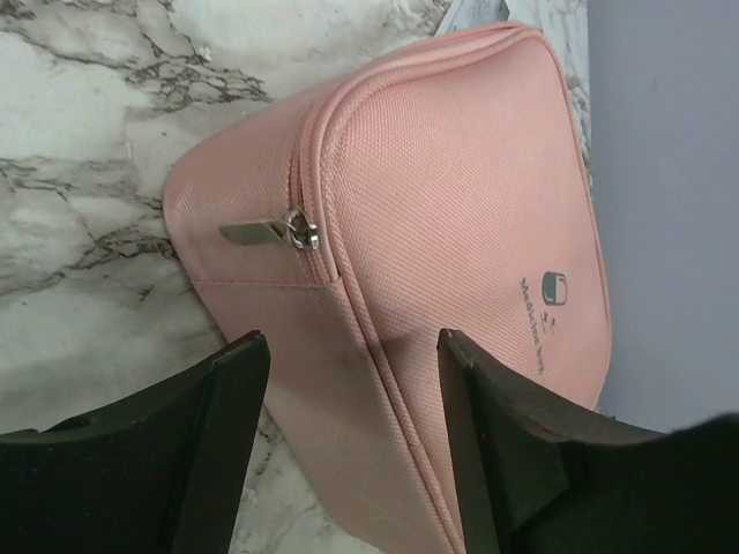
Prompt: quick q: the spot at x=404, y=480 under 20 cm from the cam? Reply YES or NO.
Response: YES.

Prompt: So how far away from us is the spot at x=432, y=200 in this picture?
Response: Approximately 15.1 cm.

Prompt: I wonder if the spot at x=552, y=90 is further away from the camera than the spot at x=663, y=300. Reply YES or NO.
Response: NO.

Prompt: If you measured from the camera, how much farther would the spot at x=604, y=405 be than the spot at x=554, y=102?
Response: 46.2 cm behind.

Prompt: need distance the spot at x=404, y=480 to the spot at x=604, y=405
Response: 65.3 cm

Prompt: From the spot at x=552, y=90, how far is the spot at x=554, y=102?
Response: approx 0.6 cm

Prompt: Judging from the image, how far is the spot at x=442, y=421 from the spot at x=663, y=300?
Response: Straight line: 60.5 cm.

